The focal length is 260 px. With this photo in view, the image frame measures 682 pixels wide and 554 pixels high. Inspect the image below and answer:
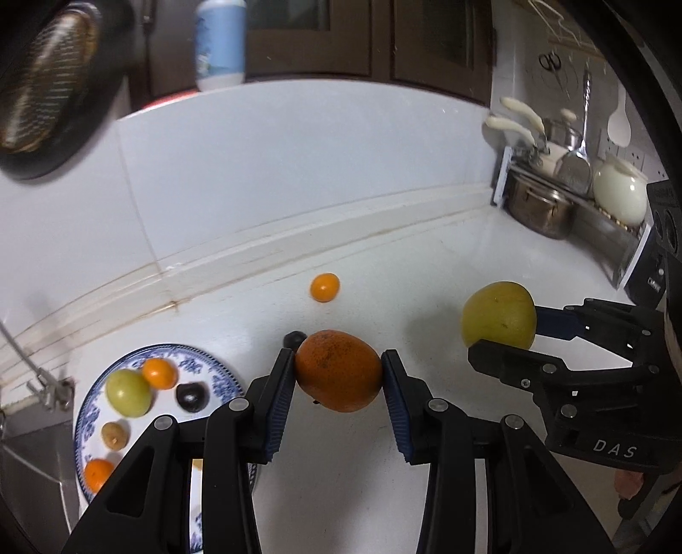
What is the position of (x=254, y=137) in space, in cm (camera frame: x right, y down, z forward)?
(-9.6, -17.5, 25.4)

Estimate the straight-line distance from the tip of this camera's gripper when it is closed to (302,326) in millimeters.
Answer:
154

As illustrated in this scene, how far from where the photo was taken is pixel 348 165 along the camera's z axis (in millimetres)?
341

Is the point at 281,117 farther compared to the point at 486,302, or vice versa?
the point at 281,117

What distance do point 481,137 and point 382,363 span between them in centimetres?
56.6

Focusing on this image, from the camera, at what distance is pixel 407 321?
284 mm

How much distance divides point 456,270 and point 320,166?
0.24 m

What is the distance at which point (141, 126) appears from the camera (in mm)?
173

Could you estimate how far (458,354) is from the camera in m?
0.25

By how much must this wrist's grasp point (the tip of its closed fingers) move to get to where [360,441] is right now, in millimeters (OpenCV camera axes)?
(19, 87, 54)

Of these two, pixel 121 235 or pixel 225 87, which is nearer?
pixel 225 87

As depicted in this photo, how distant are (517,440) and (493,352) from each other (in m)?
0.07

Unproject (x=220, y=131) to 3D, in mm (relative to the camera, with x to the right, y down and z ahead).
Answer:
(-130, -174, 228)

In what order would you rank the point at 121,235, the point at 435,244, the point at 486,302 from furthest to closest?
the point at 435,244 → the point at 121,235 → the point at 486,302

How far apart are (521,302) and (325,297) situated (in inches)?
8.35

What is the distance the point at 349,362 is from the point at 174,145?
0.28 m

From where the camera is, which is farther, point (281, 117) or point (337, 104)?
point (337, 104)

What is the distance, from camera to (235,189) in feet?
0.92

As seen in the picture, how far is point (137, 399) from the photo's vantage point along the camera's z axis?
16.9 centimetres

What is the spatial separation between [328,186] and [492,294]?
0.28 m

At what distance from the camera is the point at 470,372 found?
22.9cm

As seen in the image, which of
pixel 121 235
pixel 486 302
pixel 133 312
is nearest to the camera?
pixel 486 302

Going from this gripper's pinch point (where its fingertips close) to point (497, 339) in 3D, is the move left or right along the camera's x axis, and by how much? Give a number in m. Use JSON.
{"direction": "right", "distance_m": 0.087}

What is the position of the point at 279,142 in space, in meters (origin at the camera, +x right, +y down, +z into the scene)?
(-0.070, -0.176, 0.273)

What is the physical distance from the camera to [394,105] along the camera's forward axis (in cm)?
30.8

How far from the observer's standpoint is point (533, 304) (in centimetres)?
12.3

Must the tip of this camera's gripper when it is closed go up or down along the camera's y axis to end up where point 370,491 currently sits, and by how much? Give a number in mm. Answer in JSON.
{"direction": "down", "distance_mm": 116}
